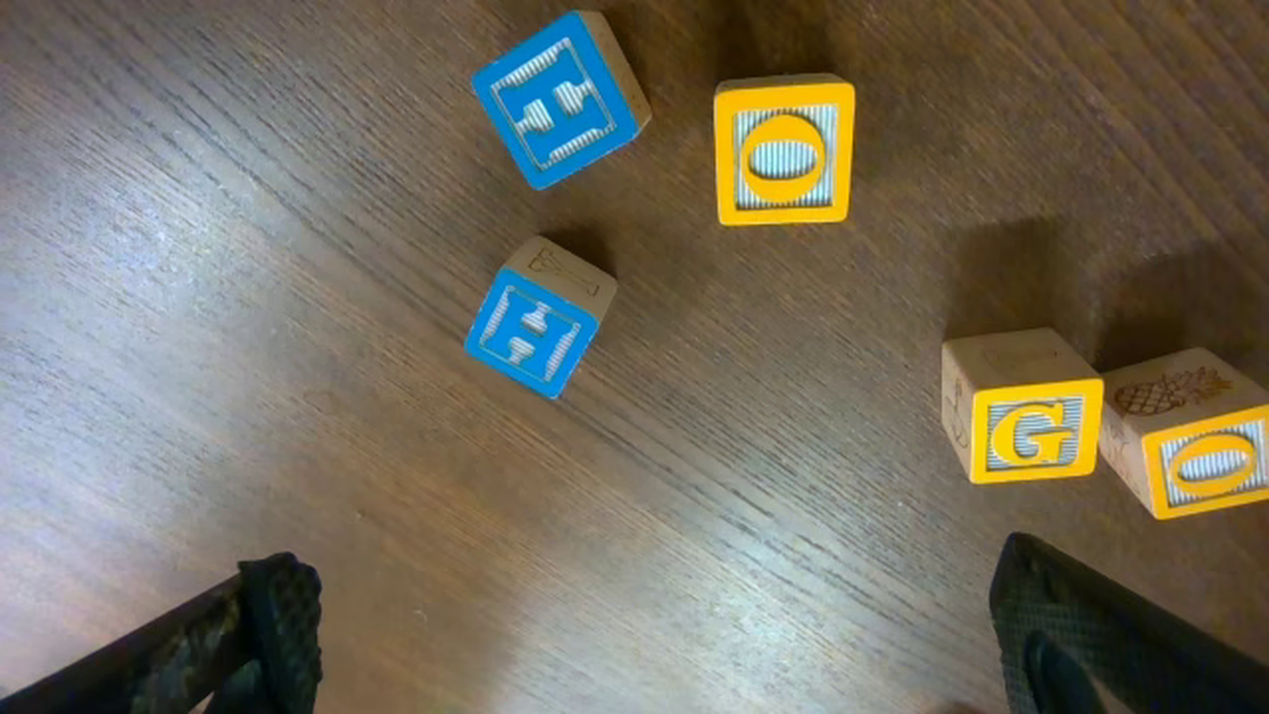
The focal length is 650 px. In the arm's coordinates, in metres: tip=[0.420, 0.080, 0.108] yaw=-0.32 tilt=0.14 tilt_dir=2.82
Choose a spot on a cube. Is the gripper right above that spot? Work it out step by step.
Cube: at (1186, 409)
Going straight down, the gripper lands at: (688, 304)
Gap right in the picture ~ 0.131 m
Gap up in the picture ~ -0.010 m
Picture right, in the arm's axes = (cos(yaw), sin(yaw)) = (cos(-0.32), sin(-0.32)) = (0.949, -0.315)
Picture up, in the arm's axes = (-sin(yaw), cos(yaw)) = (0.315, 0.949)
Move = gap right * picture right + gap up * picture up = 0.131 * (0.949, -0.315) + (-0.010) * (0.315, 0.949) = (0.121, -0.051) m
Target = tip + move = (0.420, 0.080) + (0.121, -0.051) = (0.541, 0.029) m
Distance to move = sqrt(0.121**2 + (-0.051)**2) = 0.131 m
Lined up (within 0.02 m)? 0.131 >= 0.02, so no
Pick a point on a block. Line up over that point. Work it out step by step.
Block: at (1020, 383)
Going straight down, the gripper lands at: (688, 304)
Gap right in the picture ~ 0.087 m
Gap up in the picture ~ -0.004 m
Picture right, in the arm's axes = (cos(yaw), sin(yaw)) = (cos(-0.32), sin(-0.32)) = (0.949, -0.315)
Picture up, in the arm's axes = (-sin(yaw), cos(yaw)) = (0.315, 0.949)
Move = gap right * picture right + gap up * picture up = 0.087 * (0.949, -0.315) + (-0.004) * (0.315, 0.949) = (0.081, -0.031) m
Target = tip + move = (0.420, 0.080) + (0.081, -0.031) = (0.501, 0.049) m
Distance to move = sqrt(0.081**2 + (-0.031)**2) = 0.087 m
Lined up before the move (within 0.02 m)? 0.087 >= 0.02, so no
